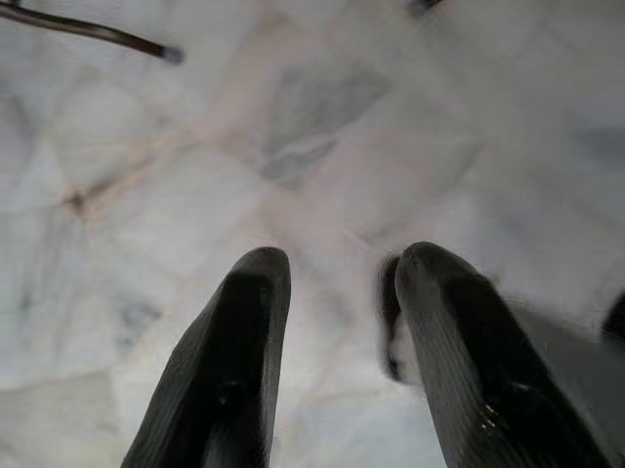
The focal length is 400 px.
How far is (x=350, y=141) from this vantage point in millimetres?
658

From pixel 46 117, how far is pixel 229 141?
1.300 ft

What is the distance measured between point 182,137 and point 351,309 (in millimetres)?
424

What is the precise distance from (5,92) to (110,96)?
23.1 centimetres

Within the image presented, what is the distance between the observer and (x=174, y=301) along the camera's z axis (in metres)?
0.693

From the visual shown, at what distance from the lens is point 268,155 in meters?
0.676

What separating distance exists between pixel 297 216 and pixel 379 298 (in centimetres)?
19.1

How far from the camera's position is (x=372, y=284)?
0.654 meters

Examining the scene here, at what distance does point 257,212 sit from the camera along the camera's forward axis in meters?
0.679

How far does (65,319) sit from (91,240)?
0.154m

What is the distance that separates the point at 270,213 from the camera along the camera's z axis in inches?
26.60

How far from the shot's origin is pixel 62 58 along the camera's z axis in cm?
77.7

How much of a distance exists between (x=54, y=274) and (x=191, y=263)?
0.277m

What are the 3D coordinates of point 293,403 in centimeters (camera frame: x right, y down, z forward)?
(-3.9, 28.4, 67.2)

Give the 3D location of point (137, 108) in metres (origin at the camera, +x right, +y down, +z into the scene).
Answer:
(-0.337, -0.237, 0.744)

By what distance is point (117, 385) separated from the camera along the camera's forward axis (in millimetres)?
720

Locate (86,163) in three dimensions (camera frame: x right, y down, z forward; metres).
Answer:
(-0.439, -0.137, 0.755)

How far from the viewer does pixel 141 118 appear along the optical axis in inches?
29.12
